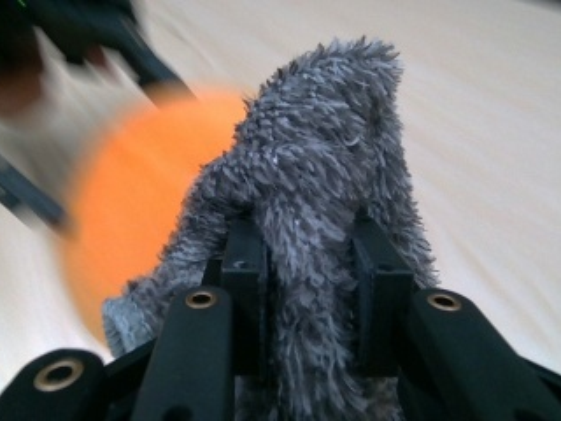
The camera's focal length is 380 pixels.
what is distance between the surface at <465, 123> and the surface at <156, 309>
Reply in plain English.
About 10.8 in.

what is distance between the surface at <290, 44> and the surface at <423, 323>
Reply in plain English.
About 13.9 in.

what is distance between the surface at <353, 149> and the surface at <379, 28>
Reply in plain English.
About 13.9 in.

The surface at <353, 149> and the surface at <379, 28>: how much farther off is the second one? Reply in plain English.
11.7 in farther.

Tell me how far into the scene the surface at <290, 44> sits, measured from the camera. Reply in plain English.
Somewhere near 14.5 in.

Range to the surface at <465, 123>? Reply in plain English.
The depth is 11.4 in.

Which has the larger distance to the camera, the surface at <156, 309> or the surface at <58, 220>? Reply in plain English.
I'd go with the surface at <58, 220>.

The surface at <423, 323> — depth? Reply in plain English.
It's roughly 2.5 in from the lens.

